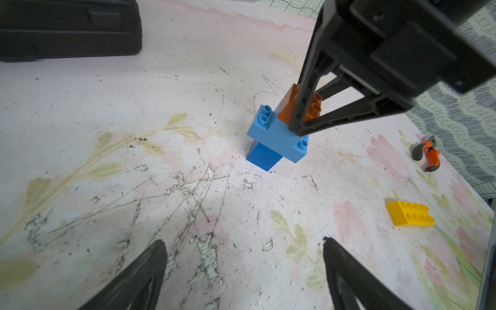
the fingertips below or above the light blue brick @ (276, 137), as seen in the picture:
Below
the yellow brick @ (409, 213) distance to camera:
0.26 m
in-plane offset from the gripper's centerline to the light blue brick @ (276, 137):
Right 0.03 m / up 0.02 m
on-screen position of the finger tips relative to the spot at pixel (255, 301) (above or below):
Above
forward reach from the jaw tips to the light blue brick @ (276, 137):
0.10 m
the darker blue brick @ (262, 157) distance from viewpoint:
0.21 m
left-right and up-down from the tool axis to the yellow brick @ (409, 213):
Right 0.24 m / down 0.11 m
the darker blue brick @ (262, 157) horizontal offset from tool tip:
Right 0.02 m
